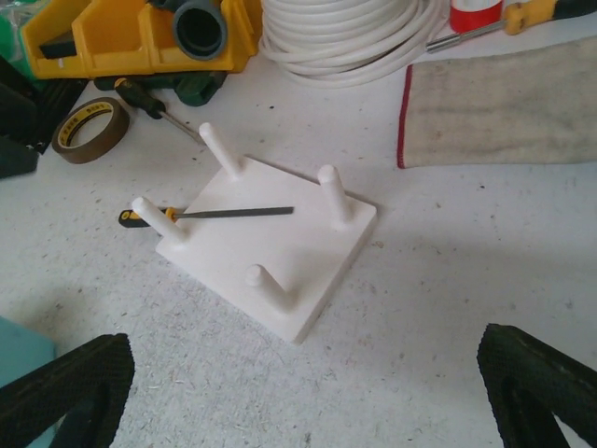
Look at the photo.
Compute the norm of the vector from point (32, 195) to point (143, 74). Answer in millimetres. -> 205 millimetres
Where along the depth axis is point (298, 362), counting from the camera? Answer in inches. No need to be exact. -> 10 inches
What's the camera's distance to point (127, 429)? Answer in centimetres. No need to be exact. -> 26 centimetres
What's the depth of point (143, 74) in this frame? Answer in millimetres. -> 469 millimetres
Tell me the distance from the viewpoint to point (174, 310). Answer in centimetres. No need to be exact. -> 30 centimetres
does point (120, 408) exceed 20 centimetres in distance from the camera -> No
